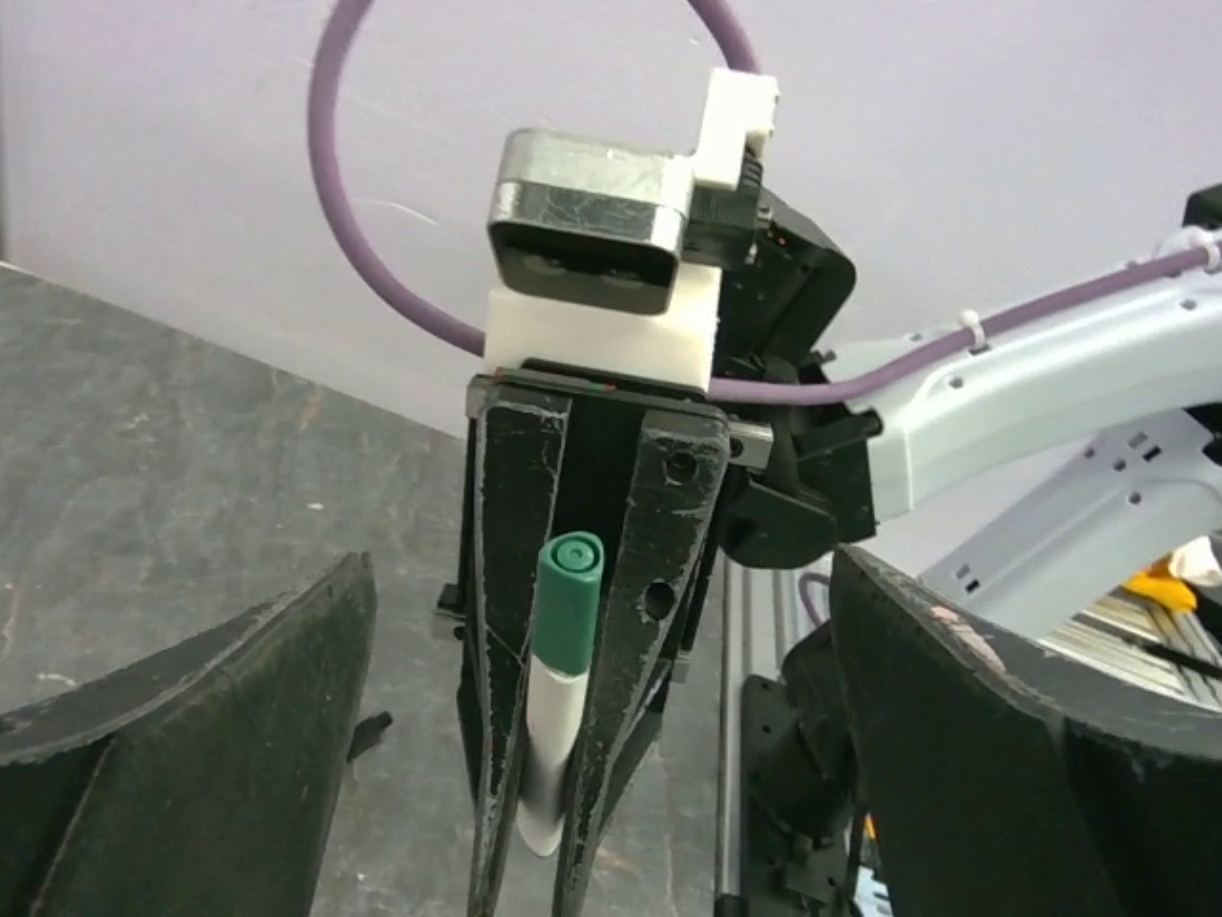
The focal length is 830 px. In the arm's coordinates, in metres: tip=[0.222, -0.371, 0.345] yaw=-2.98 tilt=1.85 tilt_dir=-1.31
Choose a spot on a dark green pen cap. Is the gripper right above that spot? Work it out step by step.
Dark green pen cap: at (571, 554)
Where the gripper would land: (574, 622)
Gap right in the picture ~ -0.004 m
Gap up in the picture ~ 0.006 m
Picture right, in the arm's axes = (cos(yaw), sin(yaw)) = (cos(-2.98), sin(-2.98)) = (-0.987, -0.161)
Picture up, in the arm's axes = (-sin(yaw), cos(yaw)) = (0.161, -0.987)
Move = gap right * picture right + gap up * picture up = -0.004 * (-0.987, -0.161) + 0.006 * (0.161, -0.987) = (0.005, -0.005) m
New position = tip + move = (0.222, -0.371) + (0.005, -0.005) = (0.227, -0.376) m
Length of the move = sqrt(0.005**2 + (-0.005)**2) = 0.007 m
Lined up (within 0.02 m)? 0.007 < 0.02, so yes
